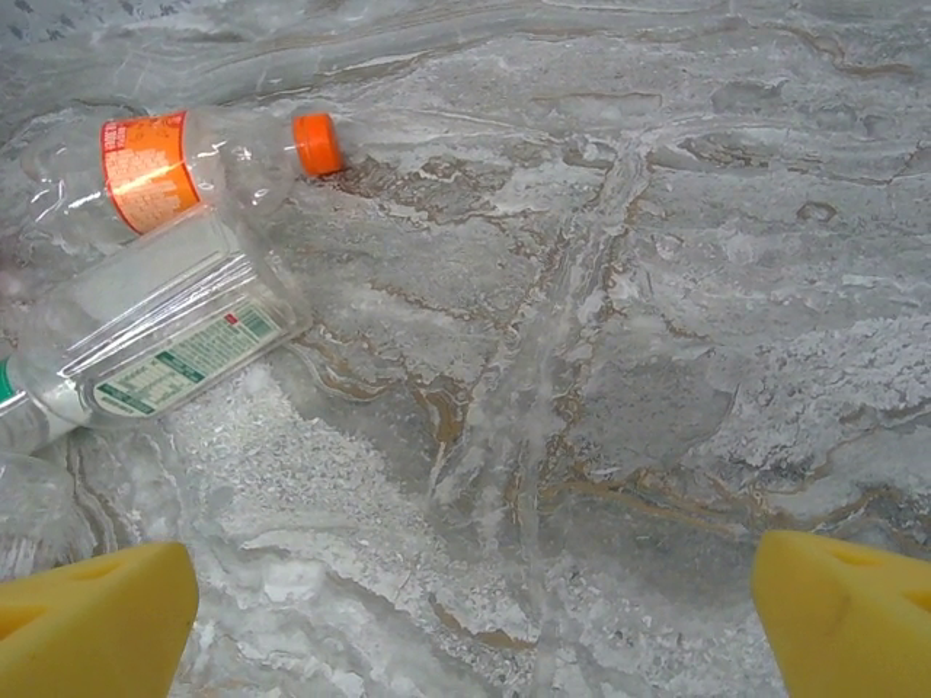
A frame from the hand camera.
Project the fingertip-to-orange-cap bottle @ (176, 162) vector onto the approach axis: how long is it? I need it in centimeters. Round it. Around 22cm to go.
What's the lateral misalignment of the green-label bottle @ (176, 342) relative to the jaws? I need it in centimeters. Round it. Close to 12cm left.
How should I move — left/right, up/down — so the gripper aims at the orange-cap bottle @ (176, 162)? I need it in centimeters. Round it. Jog 14cm left and 4cm up.
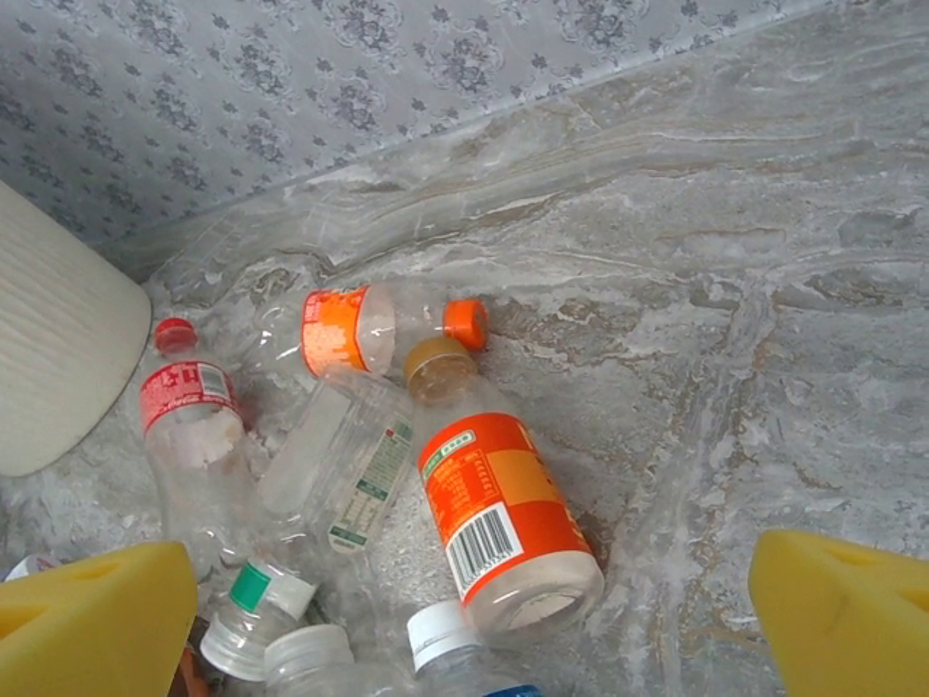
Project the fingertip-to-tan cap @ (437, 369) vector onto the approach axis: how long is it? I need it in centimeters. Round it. Around 21cm to go.
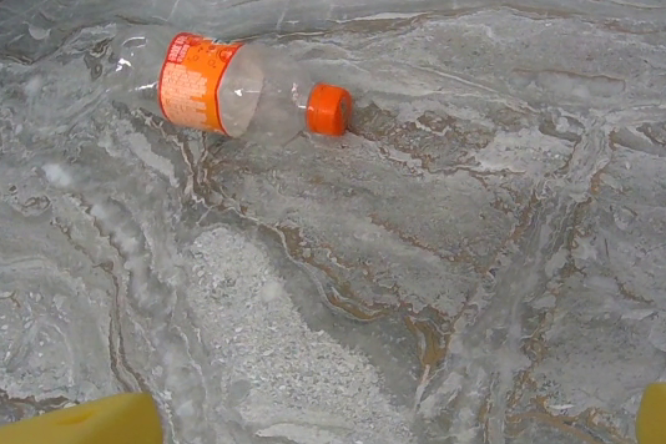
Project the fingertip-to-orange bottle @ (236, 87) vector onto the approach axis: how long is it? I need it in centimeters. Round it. Around 23cm to go.
